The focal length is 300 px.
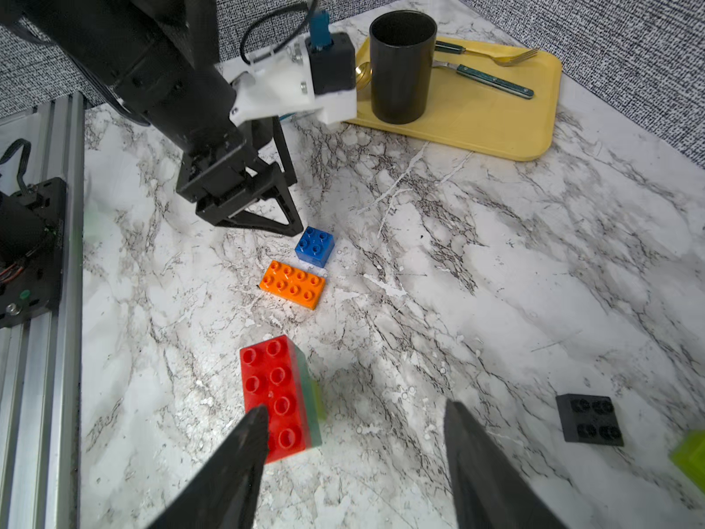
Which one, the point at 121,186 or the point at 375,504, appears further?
the point at 121,186

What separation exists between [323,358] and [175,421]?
0.462 ft

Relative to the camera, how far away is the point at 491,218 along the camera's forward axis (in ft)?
1.12

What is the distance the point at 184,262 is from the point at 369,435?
0.27 m

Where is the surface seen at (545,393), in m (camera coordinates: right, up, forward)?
(0.166, -0.103, 0.257)

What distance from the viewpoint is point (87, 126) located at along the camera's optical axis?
47.8 centimetres

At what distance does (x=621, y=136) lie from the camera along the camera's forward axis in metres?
0.38

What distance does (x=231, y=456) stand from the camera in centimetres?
7.4

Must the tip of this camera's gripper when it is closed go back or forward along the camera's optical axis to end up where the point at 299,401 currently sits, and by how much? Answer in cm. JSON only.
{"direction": "forward", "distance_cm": 8.6}

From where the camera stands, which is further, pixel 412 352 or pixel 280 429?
pixel 412 352

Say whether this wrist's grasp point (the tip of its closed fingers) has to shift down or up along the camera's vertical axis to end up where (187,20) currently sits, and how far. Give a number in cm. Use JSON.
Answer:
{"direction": "up", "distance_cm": 15.7}

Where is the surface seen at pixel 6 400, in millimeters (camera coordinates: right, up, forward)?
(-331, -121, 288)

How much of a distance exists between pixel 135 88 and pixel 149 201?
27.0 cm

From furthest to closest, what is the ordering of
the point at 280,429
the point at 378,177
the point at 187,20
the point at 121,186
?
the point at 121,186
the point at 378,177
the point at 280,429
the point at 187,20

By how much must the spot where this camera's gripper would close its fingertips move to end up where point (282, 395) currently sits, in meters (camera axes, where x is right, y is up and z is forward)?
(-0.043, -0.024, 0.082)

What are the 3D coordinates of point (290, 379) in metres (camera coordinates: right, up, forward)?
(-0.038, -0.066, 0.185)

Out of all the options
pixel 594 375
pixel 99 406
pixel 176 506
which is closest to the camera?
pixel 176 506

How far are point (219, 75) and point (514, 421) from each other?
1.089ft

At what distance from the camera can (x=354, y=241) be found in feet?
1.12

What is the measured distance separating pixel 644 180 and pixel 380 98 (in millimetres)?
337

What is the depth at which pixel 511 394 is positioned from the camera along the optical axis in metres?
0.26

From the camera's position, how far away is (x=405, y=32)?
0.38m

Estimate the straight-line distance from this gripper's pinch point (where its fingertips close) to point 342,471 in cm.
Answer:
18.3

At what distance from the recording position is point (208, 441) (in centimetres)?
26.1

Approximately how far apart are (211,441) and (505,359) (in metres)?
0.27

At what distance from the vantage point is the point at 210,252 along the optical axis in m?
0.35

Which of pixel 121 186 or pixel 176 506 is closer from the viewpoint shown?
pixel 176 506
